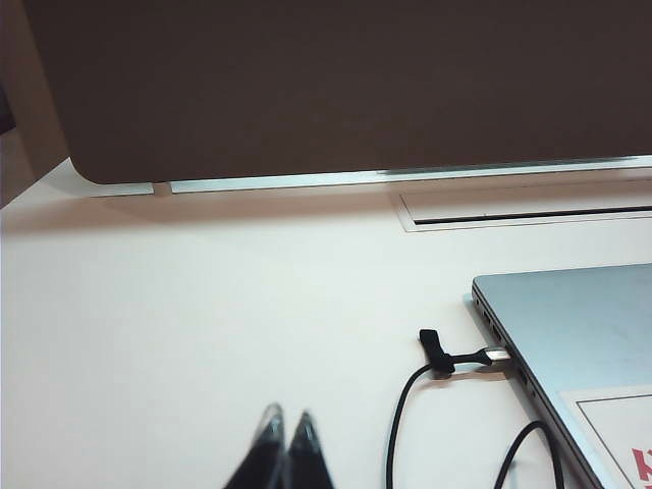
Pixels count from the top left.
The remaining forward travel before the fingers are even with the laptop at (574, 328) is 20 cm.
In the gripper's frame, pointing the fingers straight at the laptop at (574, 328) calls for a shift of 18 cm to the right and 13 cm down.
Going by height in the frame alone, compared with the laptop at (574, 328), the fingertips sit lower.
